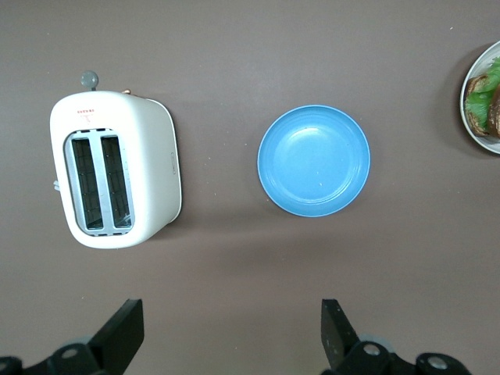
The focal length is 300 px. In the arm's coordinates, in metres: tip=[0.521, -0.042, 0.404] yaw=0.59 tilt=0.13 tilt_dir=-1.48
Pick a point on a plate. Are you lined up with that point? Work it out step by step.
Plate: at (313, 160)
Where the gripper would land: (260, 181)
Offset right in the image ≈ 0.096 m
Offset up in the image ≈ 0.036 m
Image right, in the arm's axes = (cos(yaw), sin(yaw)) = (cos(0.59), sin(0.59)) = (0.831, 0.556)
Image up, in the arm's axes = (-sin(yaw), cos(yaw)) = (-0.556, 0.831)
Move = offset right · image right + offset up · image up = 0.096 · (0.831, 0.556) + 0.036 · (-0.556, 0.831) = (0.060, 0.083) m
New position = tip + move = (0.521, -0.042) + (0.060, 0.083) = (0.581, 0.041) m
Length of the move = √(0.060² + 0.083²) = 0.102 m
Lined up (within 0.02 m)? 0.102 ≥ 0.02, so no
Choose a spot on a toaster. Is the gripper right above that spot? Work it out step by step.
Toaster: at (113, 138)
Where the gripper would land: (260, 181)
Offset right in the image ≈ -0.201 m
Offset up in the image ≈ 0.085 m
Image right, in the arm's axes = (cos(yaw), sin(yaw)) = (cos(0.59), sin(0.59)) = (0.831, 0.556)
Image up, in the arm's axes = (-sin(yaw), cos(yaw)) = (-0.556, 0.831)
Move = offset right · image right + offset up · image up = -0.201 · (0.831, 0.556) + 0.085 · (-0.556, 0.831) = (-0.214, -0.041) m
New position = tip + move = (0.521, -0.042) + (-0.214, -0.041) = (0.307, -0.083) m
Length of the move = √((-0.214)² + (-0.041)²) = 0.218 m
Lined up (within 0.02 m)? 0.218 ≥ 0.02, so no
